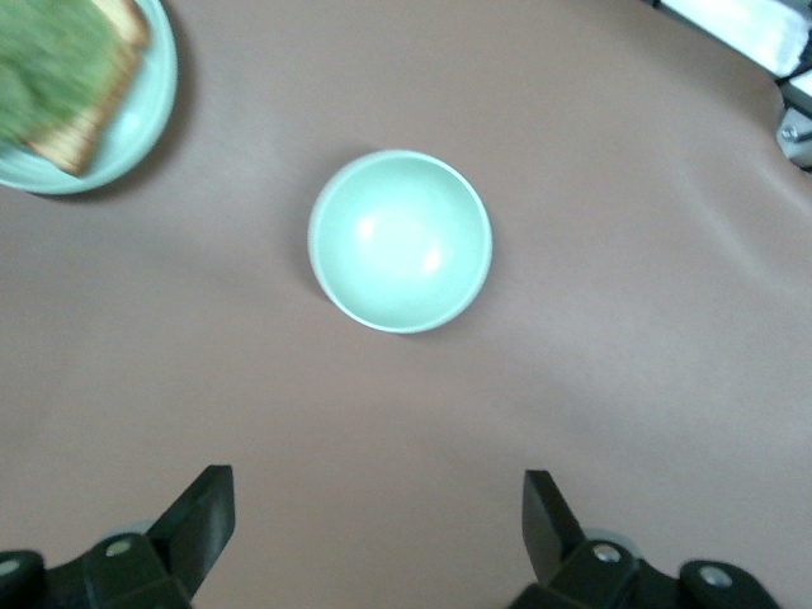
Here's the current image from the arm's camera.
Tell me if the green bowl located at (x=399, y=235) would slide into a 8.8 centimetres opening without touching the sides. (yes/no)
No.
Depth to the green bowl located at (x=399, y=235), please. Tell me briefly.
The green bowl located at (x=399, y=235) is at a depth of 41.3 centimetres.
